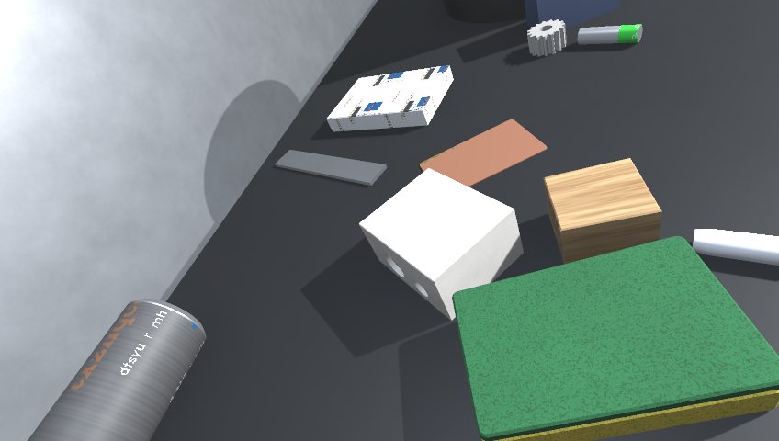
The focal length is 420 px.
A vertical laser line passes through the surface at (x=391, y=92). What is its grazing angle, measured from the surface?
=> 90°
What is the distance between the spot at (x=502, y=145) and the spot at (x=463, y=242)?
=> 5.3 inches
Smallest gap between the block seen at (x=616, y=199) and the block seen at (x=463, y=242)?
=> 0.8 inches
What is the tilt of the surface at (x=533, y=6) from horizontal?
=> 90°
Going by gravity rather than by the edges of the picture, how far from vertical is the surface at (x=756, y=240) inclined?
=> 88°
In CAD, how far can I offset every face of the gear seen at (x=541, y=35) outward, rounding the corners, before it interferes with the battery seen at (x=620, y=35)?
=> 0.4 inches
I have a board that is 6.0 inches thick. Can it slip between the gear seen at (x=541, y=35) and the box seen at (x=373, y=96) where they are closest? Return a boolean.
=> False
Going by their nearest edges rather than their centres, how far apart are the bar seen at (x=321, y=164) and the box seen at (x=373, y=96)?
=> 1.5 inches
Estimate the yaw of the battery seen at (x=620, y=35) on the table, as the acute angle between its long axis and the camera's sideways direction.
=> 38°
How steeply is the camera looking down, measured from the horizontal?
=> 40°
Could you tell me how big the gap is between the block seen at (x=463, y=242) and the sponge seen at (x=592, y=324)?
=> 0.2 inches
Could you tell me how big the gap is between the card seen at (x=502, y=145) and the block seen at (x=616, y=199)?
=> 2.2 inches
